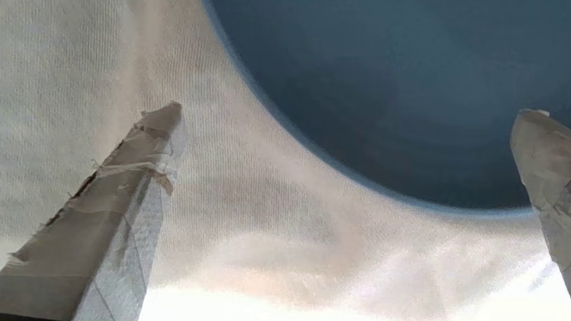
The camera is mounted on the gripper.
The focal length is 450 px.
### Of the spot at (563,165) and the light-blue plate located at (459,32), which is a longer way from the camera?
the light-blue plate located at (459,32)

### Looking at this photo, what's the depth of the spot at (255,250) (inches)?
8.2 inches

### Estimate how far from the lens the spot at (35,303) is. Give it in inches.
3.1 inches

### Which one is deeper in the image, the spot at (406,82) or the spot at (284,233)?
the spot at (284,233)

